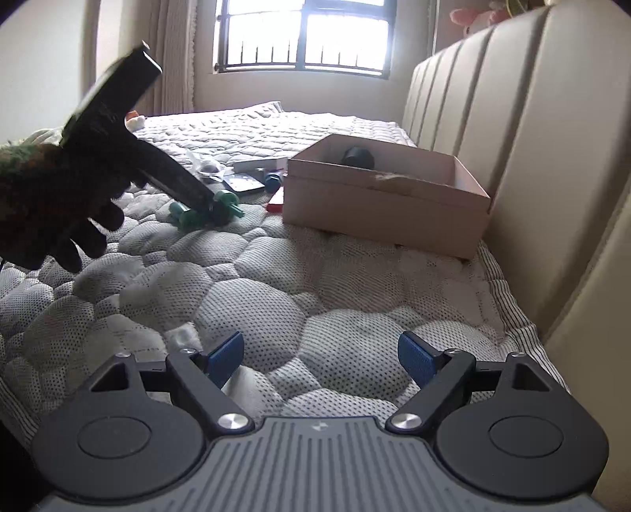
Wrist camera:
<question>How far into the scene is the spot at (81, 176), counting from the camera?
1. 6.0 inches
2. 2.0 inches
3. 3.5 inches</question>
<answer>1. 6.0 inches</answer>
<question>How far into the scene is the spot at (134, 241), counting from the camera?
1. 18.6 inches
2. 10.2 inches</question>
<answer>2. 10.2 inches</answer>
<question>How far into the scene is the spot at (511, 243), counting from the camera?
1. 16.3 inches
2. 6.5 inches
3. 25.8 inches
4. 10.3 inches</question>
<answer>4. 10.3 inches</answer>
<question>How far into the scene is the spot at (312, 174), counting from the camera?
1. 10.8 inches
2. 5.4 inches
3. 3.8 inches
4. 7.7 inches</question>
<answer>1. 10.8 inches</answer>
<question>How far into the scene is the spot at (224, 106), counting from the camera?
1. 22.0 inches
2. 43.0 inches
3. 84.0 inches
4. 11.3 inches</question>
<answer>3. 84.0 inches</answer>
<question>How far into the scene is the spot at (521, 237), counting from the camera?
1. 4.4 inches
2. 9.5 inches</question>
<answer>2. 9.5 inches</answer>
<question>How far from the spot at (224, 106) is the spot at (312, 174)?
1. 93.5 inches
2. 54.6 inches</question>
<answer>1. 93.5 inches</answer>
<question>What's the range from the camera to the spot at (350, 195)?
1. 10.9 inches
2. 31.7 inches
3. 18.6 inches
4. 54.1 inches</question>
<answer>1. 10.9 inches</answer>
